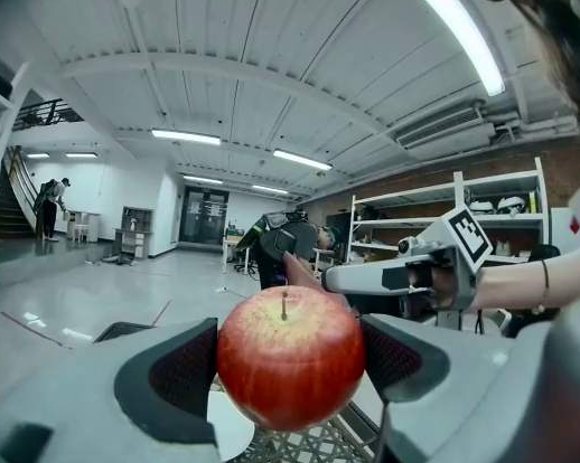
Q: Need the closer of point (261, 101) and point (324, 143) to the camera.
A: That would be point (261, 101).
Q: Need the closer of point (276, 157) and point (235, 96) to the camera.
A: That would be point (235, 96).
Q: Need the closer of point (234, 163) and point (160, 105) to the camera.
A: That would be point (160, 105).
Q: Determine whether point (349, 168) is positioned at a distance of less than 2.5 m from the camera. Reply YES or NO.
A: NO
